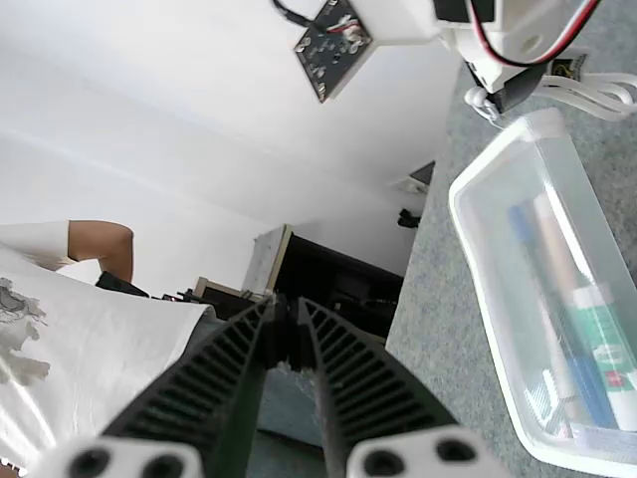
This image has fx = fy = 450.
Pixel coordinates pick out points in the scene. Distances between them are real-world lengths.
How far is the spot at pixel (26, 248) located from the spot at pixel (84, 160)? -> roughly 3 feet
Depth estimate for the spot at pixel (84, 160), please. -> It's about 5 feet away.
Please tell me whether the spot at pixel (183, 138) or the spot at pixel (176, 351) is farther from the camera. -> That would be the spot at pixel (183, 138).
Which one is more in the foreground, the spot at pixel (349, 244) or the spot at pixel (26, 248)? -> It looks like the spot at pixel (26, 248) is nearer.
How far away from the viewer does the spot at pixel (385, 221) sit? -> Around 6 feet.
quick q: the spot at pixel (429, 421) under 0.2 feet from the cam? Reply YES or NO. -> NO
